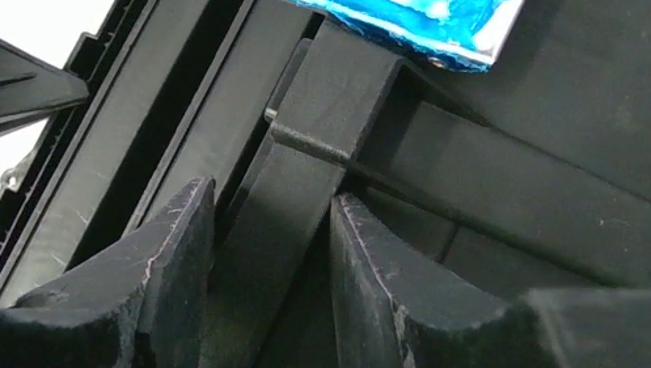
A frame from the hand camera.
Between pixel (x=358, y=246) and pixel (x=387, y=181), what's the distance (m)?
0.044 metres.
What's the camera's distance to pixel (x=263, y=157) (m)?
0.149 metres.
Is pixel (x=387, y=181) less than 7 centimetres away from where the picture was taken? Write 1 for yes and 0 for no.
0
